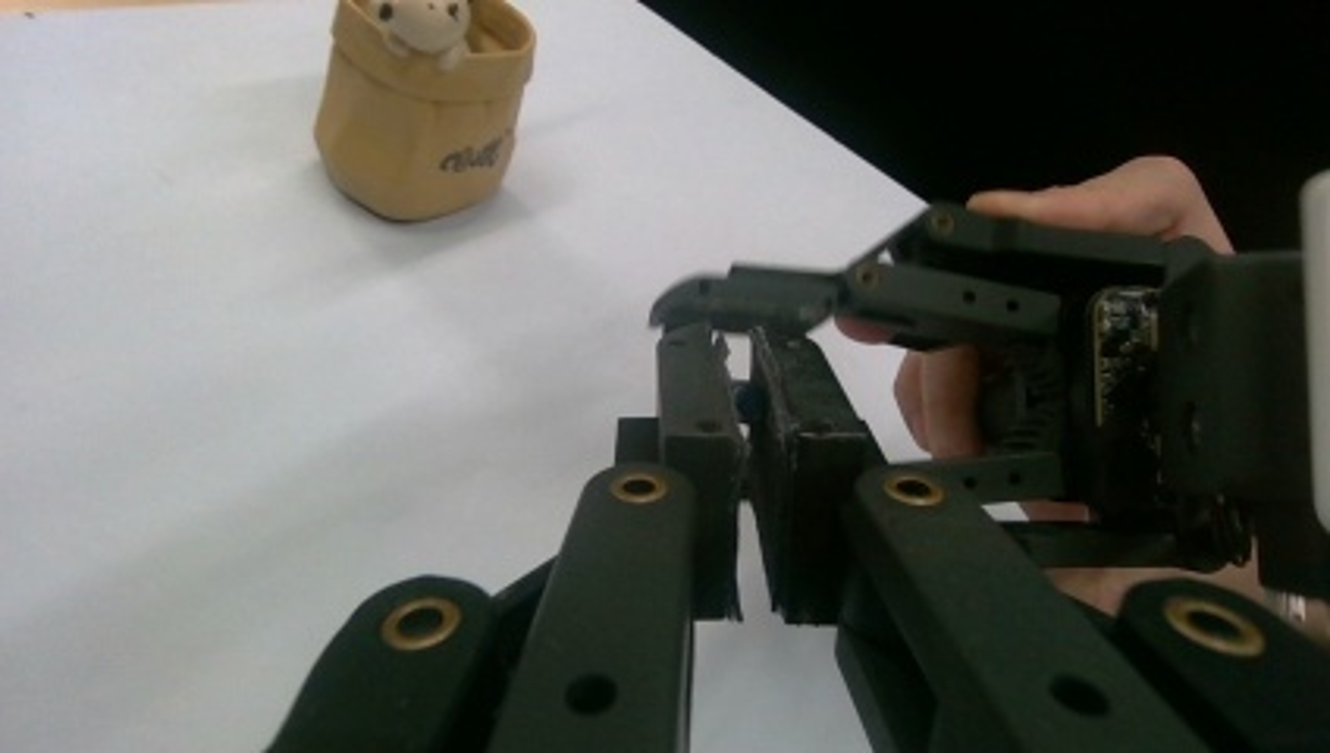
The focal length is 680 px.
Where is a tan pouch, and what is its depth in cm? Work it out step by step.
Location: (418, 120)
Endpoints: (325, 88), (516, 122)
Size in the image = √((516 - 325)² + (122 - 88)²) = 194 px
Real size ≈ 7.6 cm
Distance from the camera = focal length × real size / size in the image = 680 × 7.6 / 194 = 26.6 cm
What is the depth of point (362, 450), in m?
0.22
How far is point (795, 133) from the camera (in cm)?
49.4
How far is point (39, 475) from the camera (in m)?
0.18
